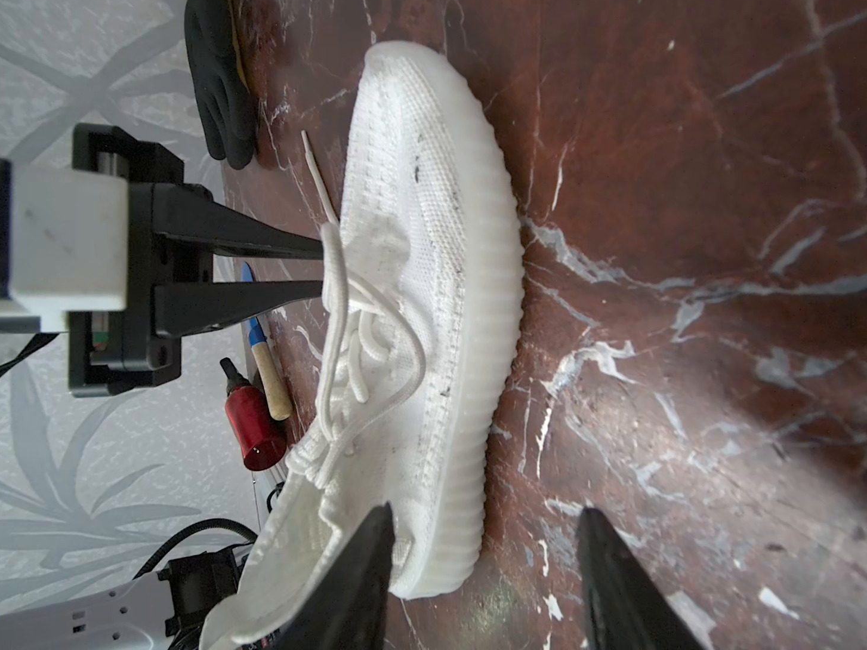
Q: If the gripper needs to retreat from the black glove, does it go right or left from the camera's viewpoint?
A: right
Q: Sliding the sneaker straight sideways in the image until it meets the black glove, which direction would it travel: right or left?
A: left
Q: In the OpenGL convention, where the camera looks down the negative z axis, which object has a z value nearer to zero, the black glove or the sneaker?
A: the sneaker
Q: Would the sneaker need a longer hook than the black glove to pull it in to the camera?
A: no
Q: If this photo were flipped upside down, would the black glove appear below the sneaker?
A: yes
